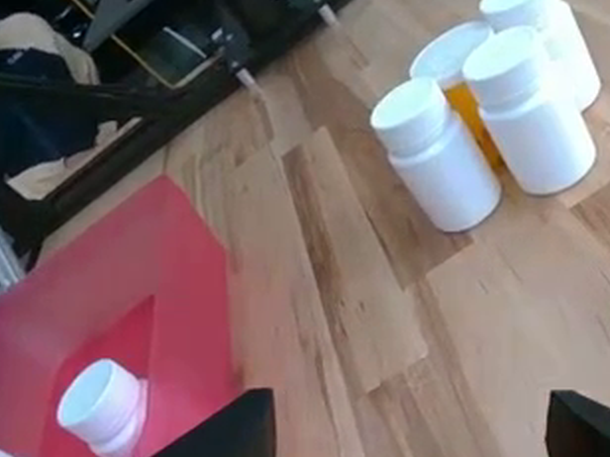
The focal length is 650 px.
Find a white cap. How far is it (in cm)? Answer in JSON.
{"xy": [412, 111], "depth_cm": 29.2}
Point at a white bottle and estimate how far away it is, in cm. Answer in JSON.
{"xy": [531, 115], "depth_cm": 28.4}
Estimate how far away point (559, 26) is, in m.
0.308
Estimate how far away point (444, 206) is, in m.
0.323
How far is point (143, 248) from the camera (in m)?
0.452
